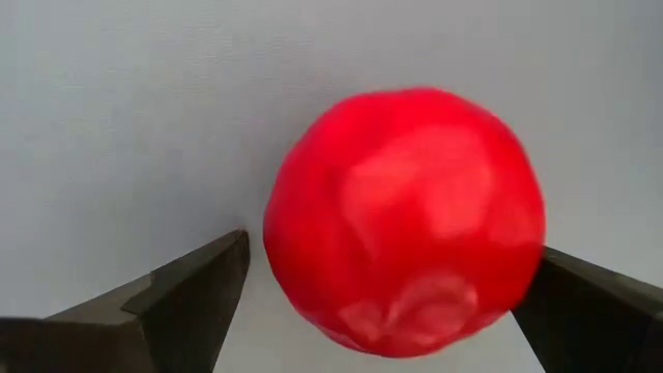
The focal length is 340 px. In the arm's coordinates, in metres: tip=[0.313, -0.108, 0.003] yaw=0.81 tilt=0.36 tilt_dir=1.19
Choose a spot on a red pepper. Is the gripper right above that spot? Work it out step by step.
Red pepper: pixel (404, 228)
Where the gripper would land: (365, 248)
Error right in the picture ~ -0.012 m (measured parallel to the ground, though from here the point appears right of the landing spot)
Error up in the picture ~ 0.023 m
Picture right, in the arm's axes = (cos(yaw), sin(yaw)) = (cos(0.81), sin(0.81)) = (0.689, 0.724)
Picture up, in the arm's axes = (-sin(yaw), cos(yaw)) = (-0.724, 0.689)
Move = error right * picture right + error up * picture up = -0.012 * (0.689, 0.724) + 0.023 * (-0.724, 0.689) = (-0.025, 0.007) m
Target = tip + move = (0.313, -0.108) + (-0.025, 0.007) = (0.288, -0.101) m
Length of the move = sqrt((-0.025)**2 + 0.007**2) = 0.026 m
Lined up (within 0.02 m)? 0.026 >= 0.02, so no
